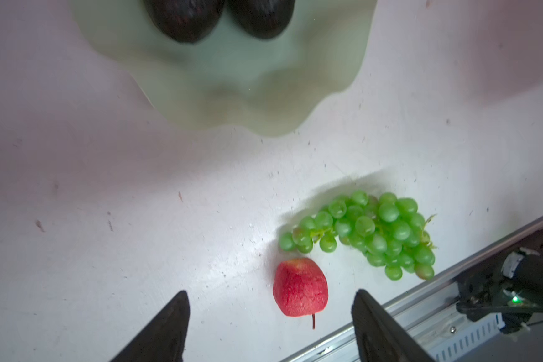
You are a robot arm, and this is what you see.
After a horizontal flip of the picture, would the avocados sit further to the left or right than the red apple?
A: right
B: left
A
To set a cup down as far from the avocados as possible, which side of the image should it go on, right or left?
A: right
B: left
A
